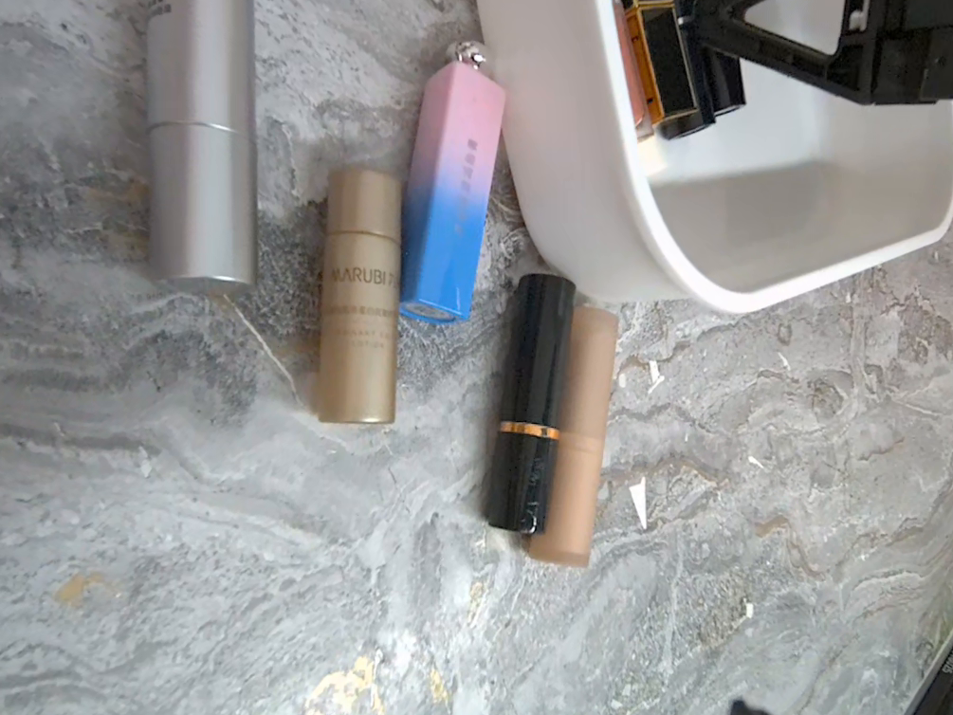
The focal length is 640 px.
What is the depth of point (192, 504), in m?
0.15
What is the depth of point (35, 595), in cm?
13.6
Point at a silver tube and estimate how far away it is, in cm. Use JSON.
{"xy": [201, 104], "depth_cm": 13.7}
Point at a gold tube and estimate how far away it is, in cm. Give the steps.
Location: (359, 292)
Edge pixels: (321, 294), (398, 297)
Span in the image = √((398 - 321)² + (297 - 294)²) = 77 px
Real span ≈ 2.0 cm
Distance = focal length × real span / span in the image = 640 × 2.0 / 77 = 16.6 cm
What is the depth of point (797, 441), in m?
0.33
